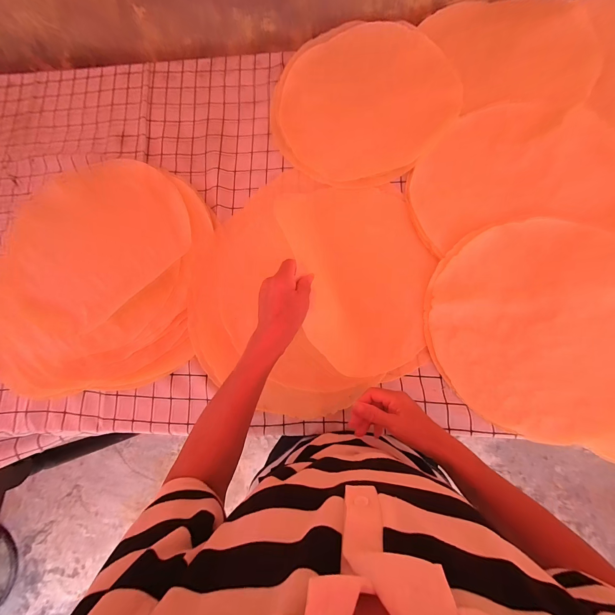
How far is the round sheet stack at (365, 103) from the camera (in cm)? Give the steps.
Endpoints: (271, 105), (462, 103)
Physical size ≈ 38.4 cm
Size in the image = sqrt((462 - 271)^2 + (105 - 103)^2) = 191 px
Focal length ≈ 280 px
Depth = focal length * physical size / size in the image = 280 * 38.4 / 191 = 56.3 cm
